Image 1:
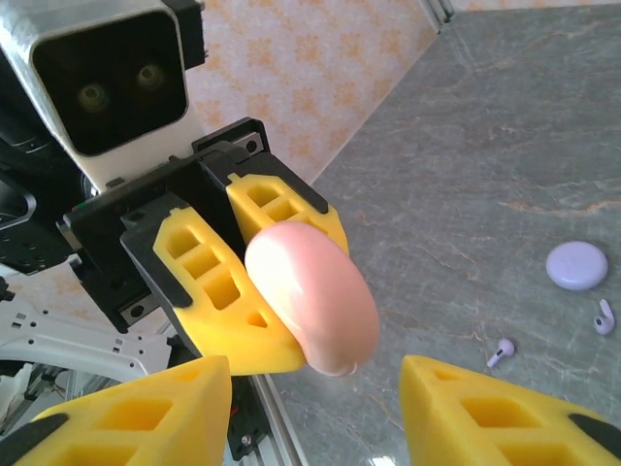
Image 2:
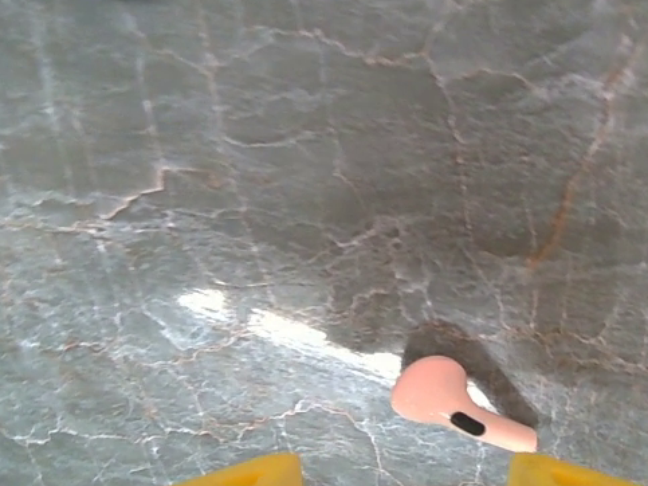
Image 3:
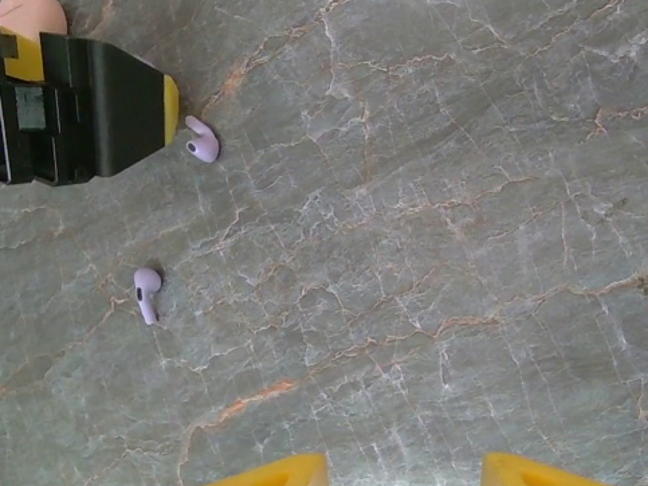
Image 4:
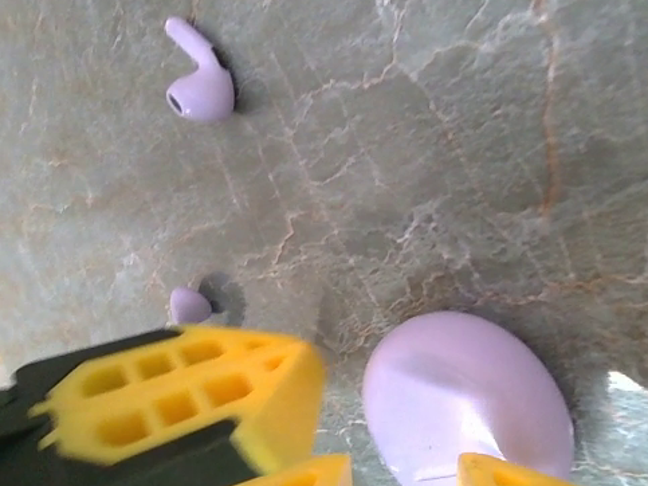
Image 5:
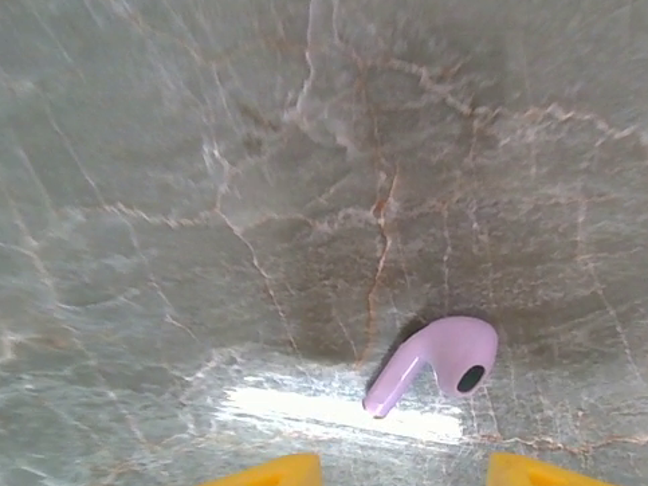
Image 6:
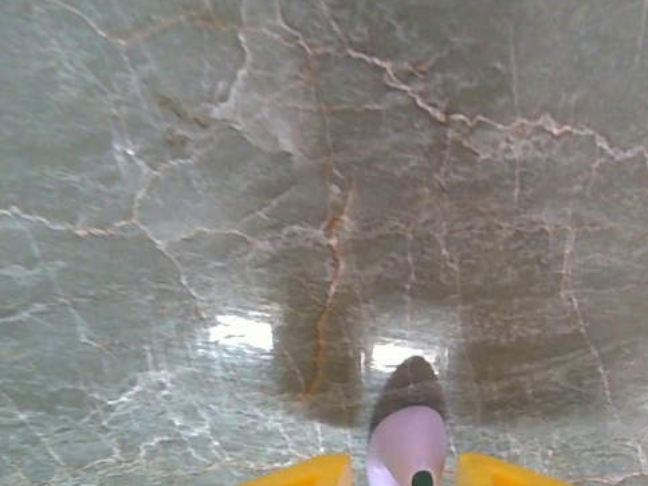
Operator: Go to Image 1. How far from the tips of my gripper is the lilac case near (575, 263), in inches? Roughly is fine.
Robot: The separation between the fingertips and the lilac case near (575, 263) measures 14in.
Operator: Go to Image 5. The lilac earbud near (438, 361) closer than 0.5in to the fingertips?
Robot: No
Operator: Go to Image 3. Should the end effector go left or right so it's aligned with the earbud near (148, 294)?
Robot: To line up with the earbud near (148, 294), the gripper must shift left.
